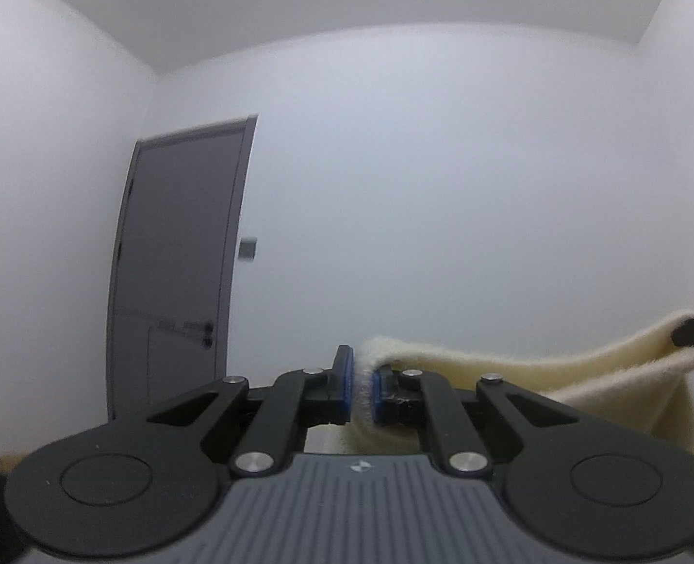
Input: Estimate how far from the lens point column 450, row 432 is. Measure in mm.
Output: 69
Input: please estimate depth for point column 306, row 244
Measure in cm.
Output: 165.3
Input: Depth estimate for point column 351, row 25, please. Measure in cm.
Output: 162.8
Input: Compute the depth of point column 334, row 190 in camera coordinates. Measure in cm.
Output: 162.9
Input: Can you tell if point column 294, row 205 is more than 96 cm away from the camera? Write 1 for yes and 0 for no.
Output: 1
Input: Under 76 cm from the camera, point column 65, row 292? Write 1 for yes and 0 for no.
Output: 0
